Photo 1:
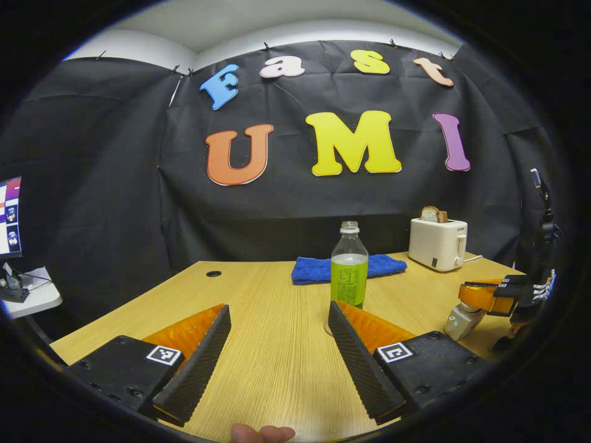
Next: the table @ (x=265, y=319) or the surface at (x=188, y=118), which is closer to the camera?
table @ (x=265, y=319)

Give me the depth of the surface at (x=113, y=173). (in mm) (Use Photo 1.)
506

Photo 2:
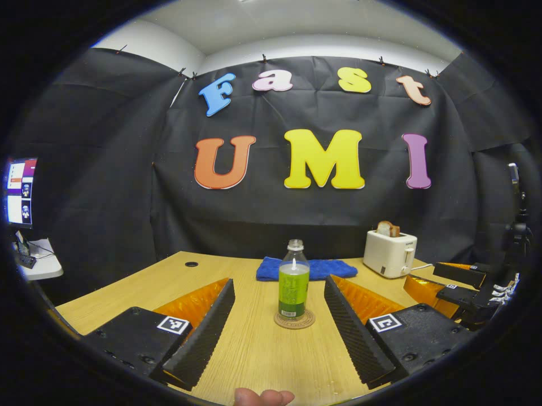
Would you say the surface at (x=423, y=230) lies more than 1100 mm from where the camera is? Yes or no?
No.

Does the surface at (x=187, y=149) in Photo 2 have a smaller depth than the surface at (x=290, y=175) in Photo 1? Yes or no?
No.

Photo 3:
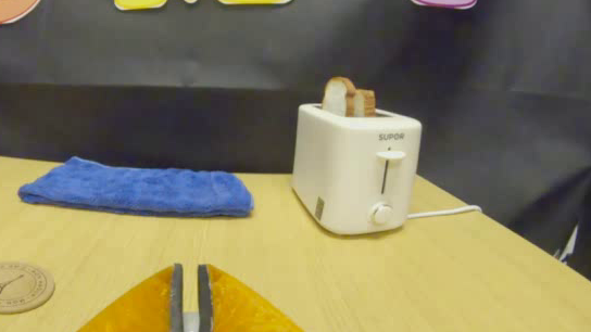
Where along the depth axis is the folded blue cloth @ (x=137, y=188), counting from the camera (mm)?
486

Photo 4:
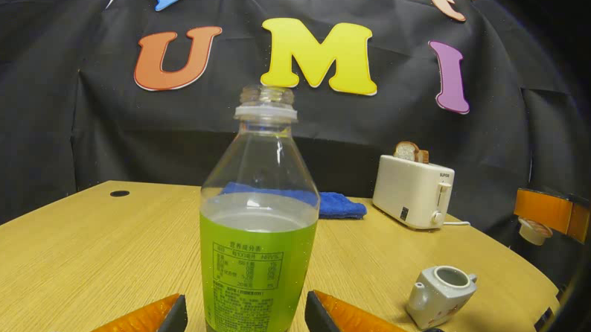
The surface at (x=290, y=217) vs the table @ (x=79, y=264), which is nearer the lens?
surface at (x=290, y=217)

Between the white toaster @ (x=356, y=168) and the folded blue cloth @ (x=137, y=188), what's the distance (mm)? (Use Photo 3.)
318

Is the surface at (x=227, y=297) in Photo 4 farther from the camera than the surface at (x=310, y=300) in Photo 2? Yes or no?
No.

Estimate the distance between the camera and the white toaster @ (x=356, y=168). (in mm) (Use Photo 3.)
423

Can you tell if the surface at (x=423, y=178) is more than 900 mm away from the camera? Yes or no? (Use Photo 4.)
No.

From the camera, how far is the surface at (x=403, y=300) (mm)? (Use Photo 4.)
210

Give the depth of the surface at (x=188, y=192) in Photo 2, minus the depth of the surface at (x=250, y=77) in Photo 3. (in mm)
151

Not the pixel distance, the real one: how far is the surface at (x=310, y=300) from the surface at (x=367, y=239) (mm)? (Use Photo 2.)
364

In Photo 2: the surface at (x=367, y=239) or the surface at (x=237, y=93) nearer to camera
surface at (x=367, y=239)

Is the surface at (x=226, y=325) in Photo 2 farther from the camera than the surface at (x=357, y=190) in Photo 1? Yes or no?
No.

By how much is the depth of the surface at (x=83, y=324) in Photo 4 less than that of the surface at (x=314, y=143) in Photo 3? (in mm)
415

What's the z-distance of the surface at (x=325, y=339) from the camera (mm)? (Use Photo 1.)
249

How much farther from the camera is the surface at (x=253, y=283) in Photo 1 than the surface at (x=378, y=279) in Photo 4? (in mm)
221

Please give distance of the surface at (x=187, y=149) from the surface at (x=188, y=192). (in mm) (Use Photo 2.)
246

